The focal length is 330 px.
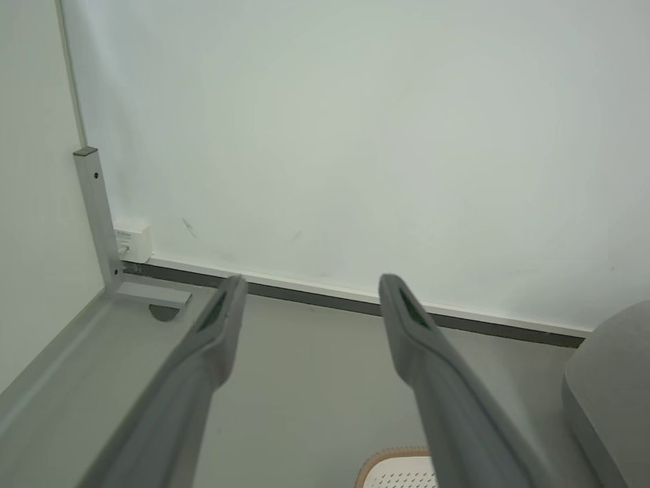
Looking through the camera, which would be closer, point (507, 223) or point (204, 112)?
point (204, 112)

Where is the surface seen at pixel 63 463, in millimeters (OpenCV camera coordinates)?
(-416, 350, 467)

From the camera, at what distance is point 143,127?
696 mm

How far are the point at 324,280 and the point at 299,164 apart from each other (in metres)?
0.311

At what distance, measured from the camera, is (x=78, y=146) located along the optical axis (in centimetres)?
56.9

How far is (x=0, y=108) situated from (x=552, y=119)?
2.989ft

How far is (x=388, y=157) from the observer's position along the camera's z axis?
70.6 cm

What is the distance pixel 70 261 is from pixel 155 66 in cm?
41.6

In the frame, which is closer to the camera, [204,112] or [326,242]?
[204,112]

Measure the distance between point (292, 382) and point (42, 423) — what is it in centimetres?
45.4

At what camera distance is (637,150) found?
0.671 metres

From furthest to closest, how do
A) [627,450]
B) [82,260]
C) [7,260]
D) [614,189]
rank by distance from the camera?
[614,189] → [82,260] → [627,450] → [7,260]

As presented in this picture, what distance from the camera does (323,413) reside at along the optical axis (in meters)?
0.629

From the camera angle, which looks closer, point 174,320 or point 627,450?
point 627,450

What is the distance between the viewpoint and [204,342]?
3.06 inches

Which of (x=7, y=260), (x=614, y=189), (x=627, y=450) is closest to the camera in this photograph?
(x=7, y=260)

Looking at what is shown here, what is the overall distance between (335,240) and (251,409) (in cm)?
41.6

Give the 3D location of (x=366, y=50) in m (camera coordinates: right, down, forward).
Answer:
(0.075, -0.352, 0.614)

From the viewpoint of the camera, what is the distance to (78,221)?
59.3 centimetres

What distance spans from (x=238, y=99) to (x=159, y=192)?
0.297 metres

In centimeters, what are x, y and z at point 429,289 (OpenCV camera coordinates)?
(26.9, 11.7, 86.1)

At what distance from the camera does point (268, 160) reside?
720 millimetres

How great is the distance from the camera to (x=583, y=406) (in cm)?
60.9
